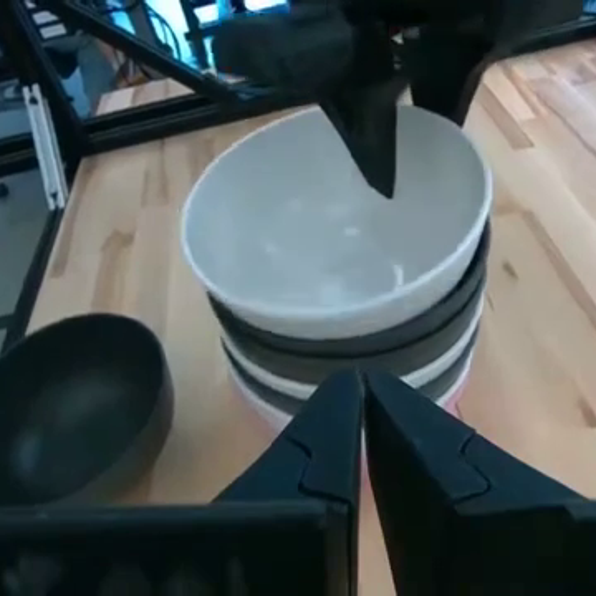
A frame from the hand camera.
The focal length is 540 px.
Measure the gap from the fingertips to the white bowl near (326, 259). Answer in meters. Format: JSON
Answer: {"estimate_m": 0.217}
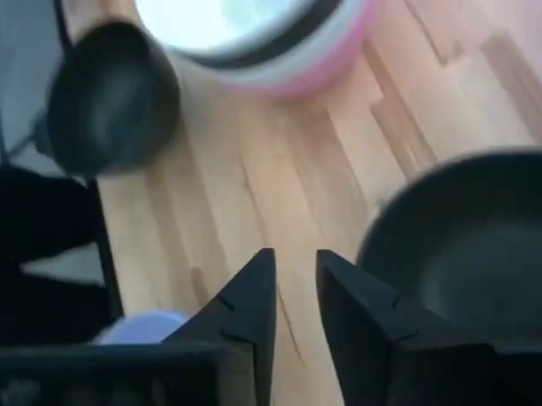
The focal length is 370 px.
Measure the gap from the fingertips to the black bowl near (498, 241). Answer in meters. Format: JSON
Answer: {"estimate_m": 0.179}
